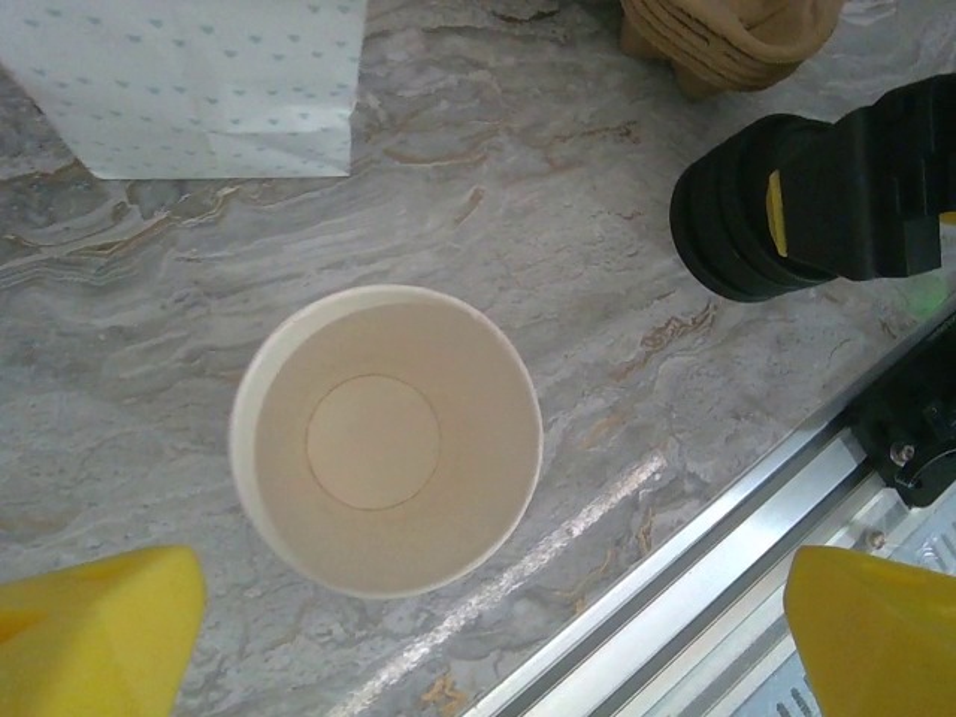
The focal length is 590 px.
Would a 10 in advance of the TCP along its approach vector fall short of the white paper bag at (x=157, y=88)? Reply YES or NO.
NO.

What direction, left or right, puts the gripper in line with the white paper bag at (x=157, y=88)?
left

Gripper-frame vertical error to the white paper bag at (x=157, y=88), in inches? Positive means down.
-2.7

